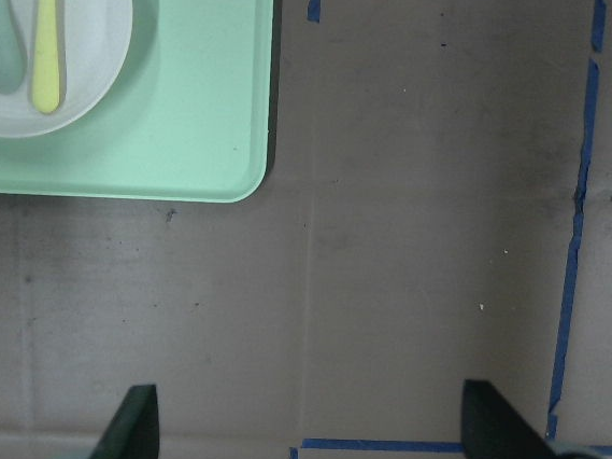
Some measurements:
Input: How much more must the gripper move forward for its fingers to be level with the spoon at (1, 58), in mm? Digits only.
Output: 265
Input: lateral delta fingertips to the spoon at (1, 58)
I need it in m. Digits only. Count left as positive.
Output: 0.235
